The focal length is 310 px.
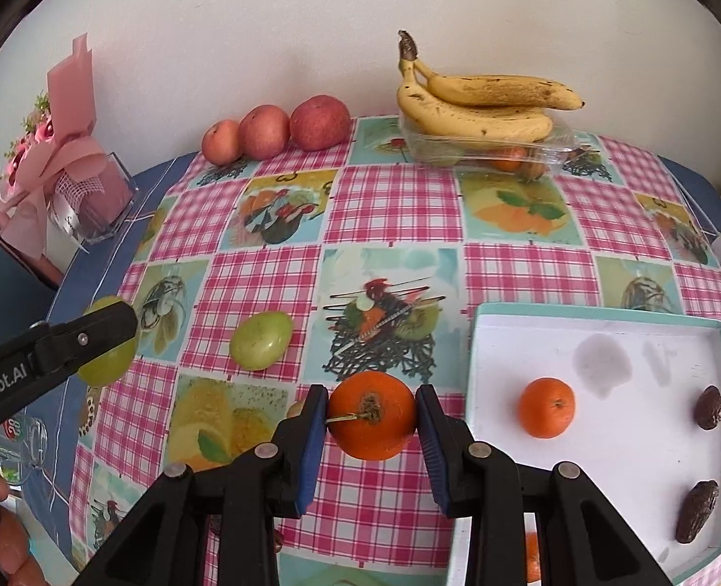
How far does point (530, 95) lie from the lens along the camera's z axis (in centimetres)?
23.2

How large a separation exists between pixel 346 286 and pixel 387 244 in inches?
2.01

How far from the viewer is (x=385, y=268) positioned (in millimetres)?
249

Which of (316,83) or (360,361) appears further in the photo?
(316,83)

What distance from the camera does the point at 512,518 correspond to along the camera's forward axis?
0.146ft

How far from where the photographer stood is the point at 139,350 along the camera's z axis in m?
0.258

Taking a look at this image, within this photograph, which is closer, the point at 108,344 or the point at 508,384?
the point at 108,344

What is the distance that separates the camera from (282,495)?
0.196 ft

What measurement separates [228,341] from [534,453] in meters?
0.254

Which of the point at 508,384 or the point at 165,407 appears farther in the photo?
the point at 165,407

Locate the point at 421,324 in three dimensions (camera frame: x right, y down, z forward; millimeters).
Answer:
(45, 23, 221)

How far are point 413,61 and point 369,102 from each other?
143 mm

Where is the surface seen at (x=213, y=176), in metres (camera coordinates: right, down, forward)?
(-0.216, -0.174, 0.388)

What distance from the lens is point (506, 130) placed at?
238 millimetres

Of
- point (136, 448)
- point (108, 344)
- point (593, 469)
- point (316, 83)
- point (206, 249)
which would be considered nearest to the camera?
point (108, 344)

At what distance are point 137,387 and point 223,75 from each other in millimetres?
443

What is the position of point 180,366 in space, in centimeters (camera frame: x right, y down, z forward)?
(-16.6, 6.4, 23.9)

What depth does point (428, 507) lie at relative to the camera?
15.6 centimetres

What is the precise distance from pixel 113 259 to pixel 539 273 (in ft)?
1.797

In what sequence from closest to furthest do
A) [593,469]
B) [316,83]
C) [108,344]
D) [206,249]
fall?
[108,344] → [593,469] → [206,249] → [316,83]

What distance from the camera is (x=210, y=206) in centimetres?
34.1

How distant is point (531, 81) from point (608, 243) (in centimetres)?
18.3

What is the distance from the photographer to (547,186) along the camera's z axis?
270mm
